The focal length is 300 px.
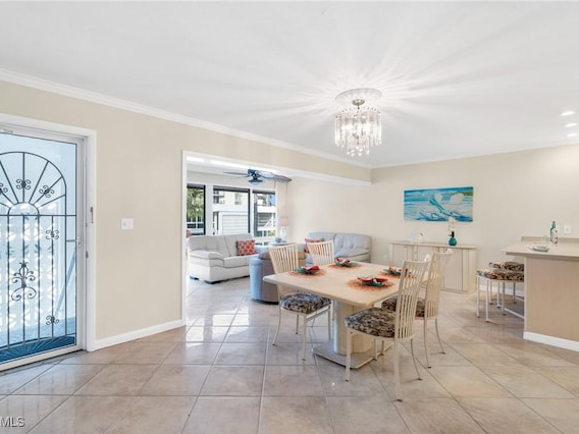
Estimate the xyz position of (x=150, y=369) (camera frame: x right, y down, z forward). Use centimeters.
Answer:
(-120, 131, 250)

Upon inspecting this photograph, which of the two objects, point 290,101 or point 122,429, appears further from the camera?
point 290,101

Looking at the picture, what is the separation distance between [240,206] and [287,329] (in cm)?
537

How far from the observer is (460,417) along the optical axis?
199cm

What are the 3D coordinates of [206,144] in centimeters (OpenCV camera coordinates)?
(-104, -91, 366)

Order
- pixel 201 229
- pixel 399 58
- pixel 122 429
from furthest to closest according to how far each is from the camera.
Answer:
1. pixel 201 229
2. pixel 399 58
3. pixel 122 429

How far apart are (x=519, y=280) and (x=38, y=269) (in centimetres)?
530

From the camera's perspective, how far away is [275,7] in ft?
5.28

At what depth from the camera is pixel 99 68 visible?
2284 mm

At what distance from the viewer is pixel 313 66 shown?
2238 millimetres

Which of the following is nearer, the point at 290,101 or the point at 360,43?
the point at 360,43

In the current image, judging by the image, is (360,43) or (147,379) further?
(147,379)

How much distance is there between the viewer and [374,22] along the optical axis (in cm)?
175

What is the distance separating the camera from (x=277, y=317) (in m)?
3.89

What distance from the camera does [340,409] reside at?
2.05 meters

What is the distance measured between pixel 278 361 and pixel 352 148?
7.36 feet

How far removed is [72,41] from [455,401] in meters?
3.62

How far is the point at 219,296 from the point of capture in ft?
15.8

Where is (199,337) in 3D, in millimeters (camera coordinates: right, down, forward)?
(-985, 1312, 3182)

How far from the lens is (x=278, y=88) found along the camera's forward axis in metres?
2.61

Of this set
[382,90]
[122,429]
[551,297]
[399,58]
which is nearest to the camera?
[122,429]

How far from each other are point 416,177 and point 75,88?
572 centimetres

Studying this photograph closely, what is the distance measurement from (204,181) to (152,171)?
430 centimetres
